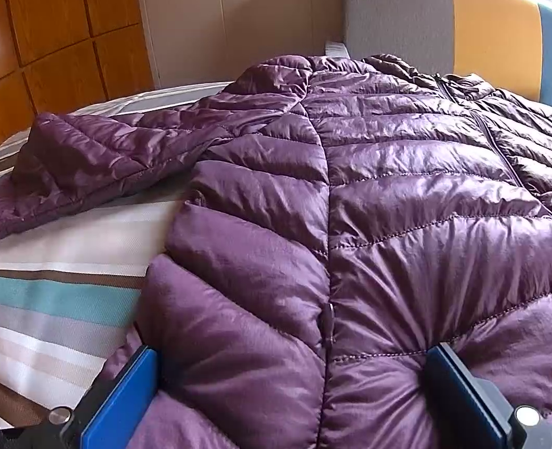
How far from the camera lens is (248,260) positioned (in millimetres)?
121

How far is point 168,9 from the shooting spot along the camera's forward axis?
1.198m

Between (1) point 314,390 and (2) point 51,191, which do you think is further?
(2) point 51,191

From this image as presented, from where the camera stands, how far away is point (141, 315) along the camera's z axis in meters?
0.114

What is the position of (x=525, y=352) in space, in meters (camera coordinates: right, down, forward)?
(0.091, 0.044, 0.084)

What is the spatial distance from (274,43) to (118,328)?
1.394 m

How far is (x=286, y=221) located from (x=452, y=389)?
0.094m

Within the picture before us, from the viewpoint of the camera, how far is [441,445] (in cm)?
7.0

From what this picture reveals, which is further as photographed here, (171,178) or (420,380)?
(171,178)

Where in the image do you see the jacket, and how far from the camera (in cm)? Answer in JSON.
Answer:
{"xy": [396, 204], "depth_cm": 14.4}

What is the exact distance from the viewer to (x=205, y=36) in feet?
4.185

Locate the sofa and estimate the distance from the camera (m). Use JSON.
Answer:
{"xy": [448, 17], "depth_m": 0.771}

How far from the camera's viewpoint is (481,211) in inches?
5.28

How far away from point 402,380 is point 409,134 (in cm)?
17.5

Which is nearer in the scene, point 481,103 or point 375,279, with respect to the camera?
point 375,279

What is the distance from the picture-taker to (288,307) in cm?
10.6

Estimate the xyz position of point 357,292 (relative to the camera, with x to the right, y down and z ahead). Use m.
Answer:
(0.030, 0.025, 0.113)

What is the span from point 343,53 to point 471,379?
0.838 metres

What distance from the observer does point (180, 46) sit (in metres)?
1.320
